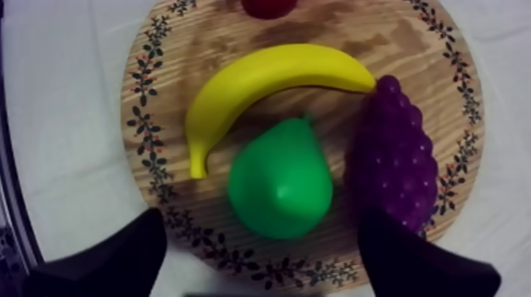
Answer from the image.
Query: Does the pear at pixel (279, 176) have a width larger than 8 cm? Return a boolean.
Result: false
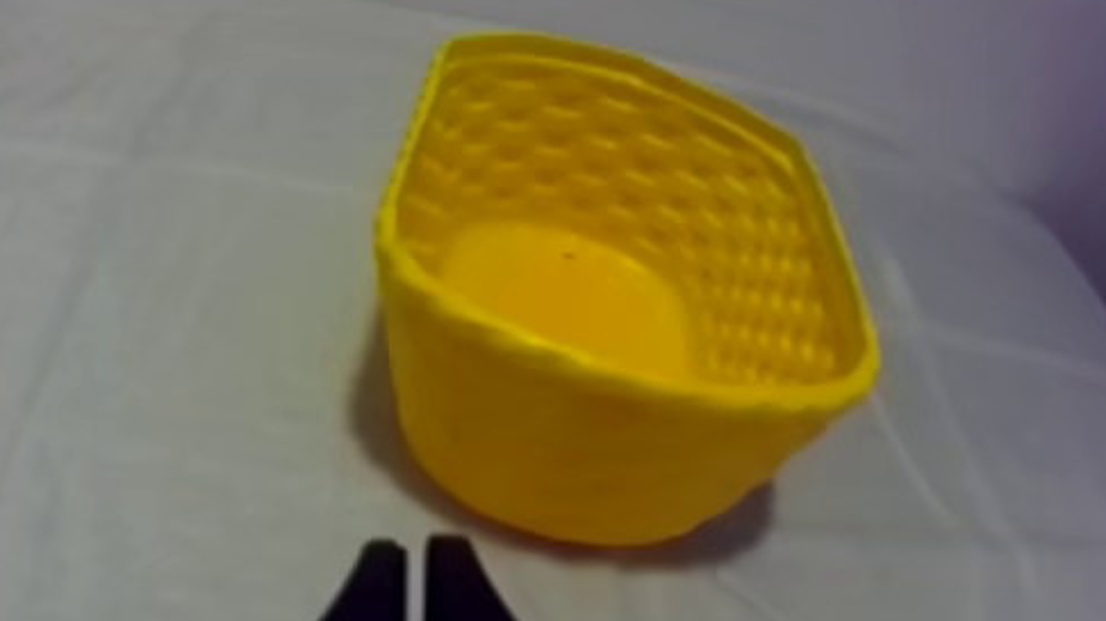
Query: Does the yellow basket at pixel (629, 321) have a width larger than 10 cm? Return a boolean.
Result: true
